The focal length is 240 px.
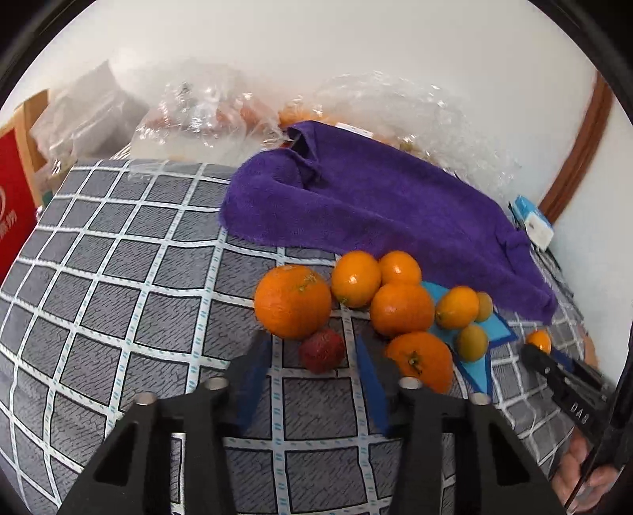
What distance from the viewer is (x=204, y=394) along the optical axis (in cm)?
6.8

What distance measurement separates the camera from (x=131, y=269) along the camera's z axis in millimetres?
126

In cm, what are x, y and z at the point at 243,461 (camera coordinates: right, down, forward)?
(-3.0, 8.2, 8.1)

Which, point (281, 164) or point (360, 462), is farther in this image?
point (281, 164)

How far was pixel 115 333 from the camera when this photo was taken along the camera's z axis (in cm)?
9.9

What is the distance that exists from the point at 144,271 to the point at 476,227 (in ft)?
1.232

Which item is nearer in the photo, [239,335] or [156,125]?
[239,335]

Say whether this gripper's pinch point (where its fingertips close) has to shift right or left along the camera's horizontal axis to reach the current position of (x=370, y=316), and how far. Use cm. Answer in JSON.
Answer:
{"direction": "right", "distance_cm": 3.4}

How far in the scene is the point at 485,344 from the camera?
5.30 inches

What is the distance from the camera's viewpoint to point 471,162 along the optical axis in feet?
1.153

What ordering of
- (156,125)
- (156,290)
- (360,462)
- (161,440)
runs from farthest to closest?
(156,125) > (156,290) > (360,462) > (161,440)

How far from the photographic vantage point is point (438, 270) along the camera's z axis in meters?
0.174

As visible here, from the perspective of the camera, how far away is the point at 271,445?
9.0 cm

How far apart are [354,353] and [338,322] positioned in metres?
0.022

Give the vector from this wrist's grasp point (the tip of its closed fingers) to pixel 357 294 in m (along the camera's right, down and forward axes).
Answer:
(0.026, -0.024, 0.009)

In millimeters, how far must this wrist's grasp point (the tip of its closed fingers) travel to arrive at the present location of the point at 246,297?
44

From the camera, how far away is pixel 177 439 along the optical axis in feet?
0.270

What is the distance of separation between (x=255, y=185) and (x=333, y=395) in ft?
0.439

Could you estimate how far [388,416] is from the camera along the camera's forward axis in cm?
6.4

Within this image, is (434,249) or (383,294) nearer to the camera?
(383,294)

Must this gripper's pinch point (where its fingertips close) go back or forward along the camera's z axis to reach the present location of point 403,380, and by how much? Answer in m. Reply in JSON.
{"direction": "back", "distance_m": 0.054}

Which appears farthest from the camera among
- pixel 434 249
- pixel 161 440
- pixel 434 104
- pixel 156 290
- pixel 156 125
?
pixel 434 104

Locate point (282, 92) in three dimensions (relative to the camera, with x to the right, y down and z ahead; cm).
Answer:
(-5.6, -33.1, 34.7)

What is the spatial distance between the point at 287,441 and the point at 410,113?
0.467 m

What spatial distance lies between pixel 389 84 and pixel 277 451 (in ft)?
1.464

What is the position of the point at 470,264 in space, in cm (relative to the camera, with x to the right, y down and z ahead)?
(12.7, -0.9, 16.7)

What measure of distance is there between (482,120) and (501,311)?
0.433m
